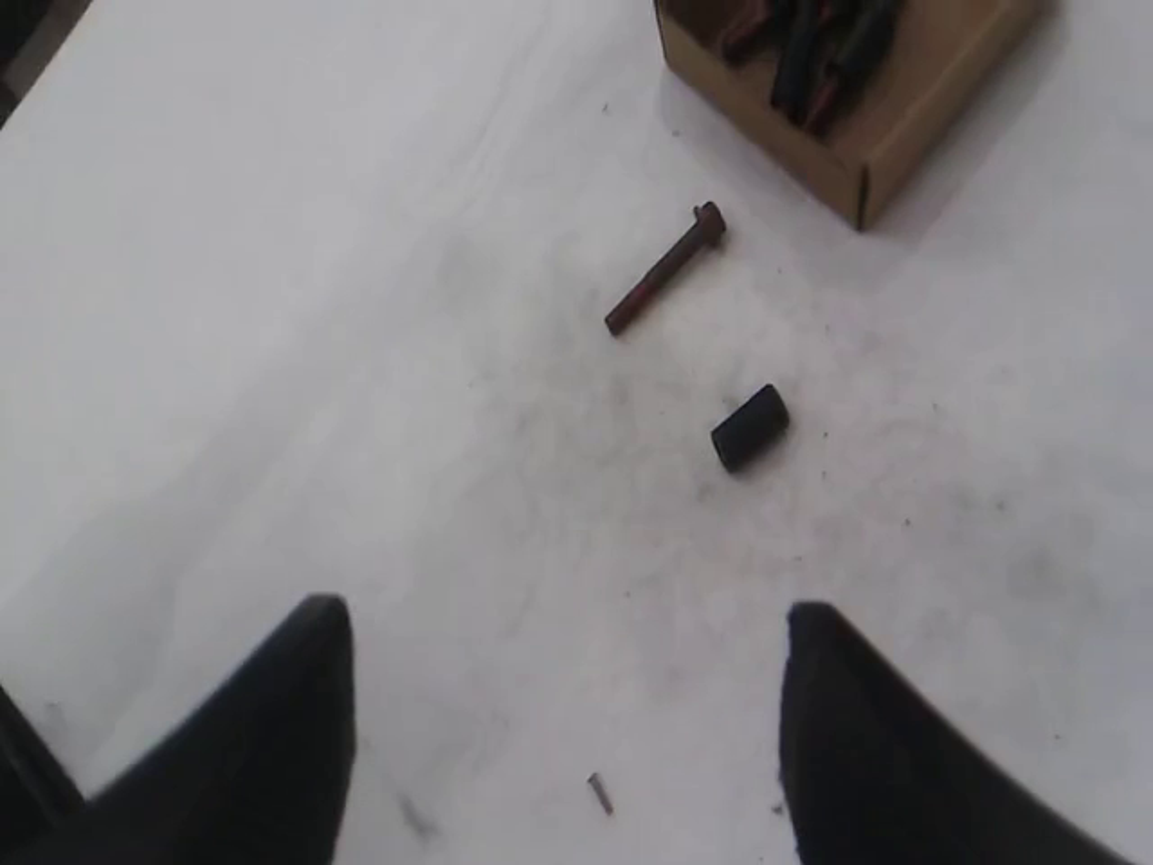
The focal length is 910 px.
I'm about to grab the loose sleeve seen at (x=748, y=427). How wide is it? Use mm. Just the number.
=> 20
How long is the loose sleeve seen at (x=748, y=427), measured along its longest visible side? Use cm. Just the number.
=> 3.3
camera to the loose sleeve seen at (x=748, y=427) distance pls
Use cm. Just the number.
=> 35.4
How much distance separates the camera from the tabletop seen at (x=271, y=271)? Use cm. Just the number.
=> 46.0
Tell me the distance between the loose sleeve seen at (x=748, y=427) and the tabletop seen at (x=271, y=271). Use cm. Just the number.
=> 25.7
